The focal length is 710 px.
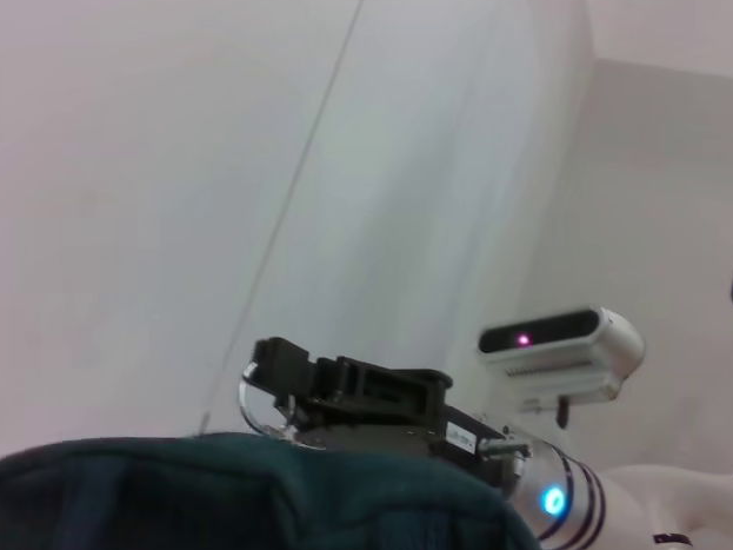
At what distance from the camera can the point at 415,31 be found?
3.024ft

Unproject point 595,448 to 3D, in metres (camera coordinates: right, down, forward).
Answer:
(0.520, 0.393, 1.645)

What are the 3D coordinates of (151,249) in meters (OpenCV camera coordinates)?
(-0.181, -0.022, 0.603)

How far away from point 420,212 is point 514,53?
0.390 meters

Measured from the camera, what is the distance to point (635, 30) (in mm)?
1711

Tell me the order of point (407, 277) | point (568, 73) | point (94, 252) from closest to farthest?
1. point (94, 252)
2. point (407, 277)
3. point (568, 73)

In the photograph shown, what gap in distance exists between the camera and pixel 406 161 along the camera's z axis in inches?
39.39

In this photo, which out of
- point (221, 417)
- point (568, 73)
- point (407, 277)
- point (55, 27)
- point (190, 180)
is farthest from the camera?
point (568, 73)

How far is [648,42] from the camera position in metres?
1.738

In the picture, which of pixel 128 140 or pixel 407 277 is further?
pixel 407 277

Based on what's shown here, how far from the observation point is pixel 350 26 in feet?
2.579

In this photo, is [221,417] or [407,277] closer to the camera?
[221,417]

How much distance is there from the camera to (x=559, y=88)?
158.2cm

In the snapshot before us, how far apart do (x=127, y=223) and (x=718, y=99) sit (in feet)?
5.323

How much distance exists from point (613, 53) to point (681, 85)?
183mm

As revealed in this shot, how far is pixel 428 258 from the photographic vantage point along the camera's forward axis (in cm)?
116.5

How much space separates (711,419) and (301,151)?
4.104 ft

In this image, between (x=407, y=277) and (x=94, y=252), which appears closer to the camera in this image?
(x=94, y=252)

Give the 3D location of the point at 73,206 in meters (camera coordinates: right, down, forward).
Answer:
(-0.213, -0.050, 0.523)

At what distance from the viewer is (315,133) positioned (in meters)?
0.781

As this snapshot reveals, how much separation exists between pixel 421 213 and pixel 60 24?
2.245ft

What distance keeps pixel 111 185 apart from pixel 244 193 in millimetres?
166

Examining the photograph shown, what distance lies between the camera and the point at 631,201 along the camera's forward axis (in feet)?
5.782
